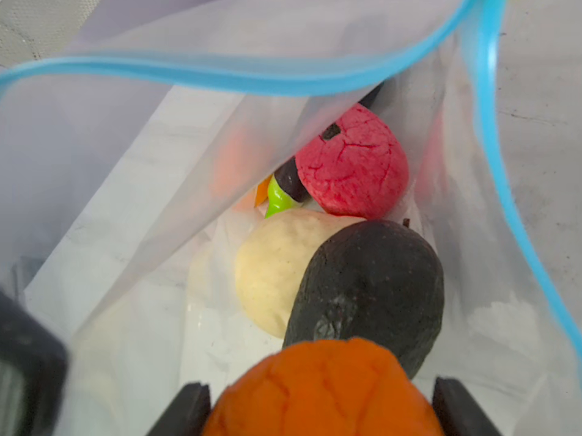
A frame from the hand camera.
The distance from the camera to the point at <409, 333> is 16.5 cm.
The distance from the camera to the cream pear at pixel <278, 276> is 21.5 cm.
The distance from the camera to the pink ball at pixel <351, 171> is 23.4 cm.
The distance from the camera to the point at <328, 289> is 17.2 cm.
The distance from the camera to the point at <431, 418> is 8.3 cm.
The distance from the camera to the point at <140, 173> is 47.3 cm.
